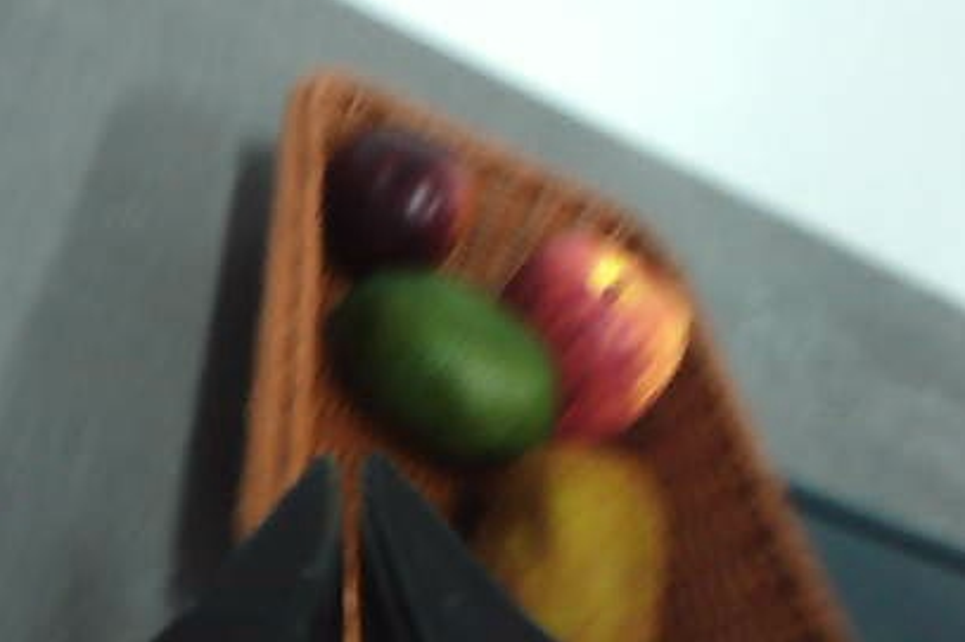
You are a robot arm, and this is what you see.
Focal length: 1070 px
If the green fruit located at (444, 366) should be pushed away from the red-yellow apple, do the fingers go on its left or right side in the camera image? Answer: right
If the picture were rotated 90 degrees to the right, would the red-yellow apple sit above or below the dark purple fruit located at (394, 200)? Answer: below
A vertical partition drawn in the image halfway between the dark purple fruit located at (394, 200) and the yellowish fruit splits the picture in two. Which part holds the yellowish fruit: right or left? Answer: right
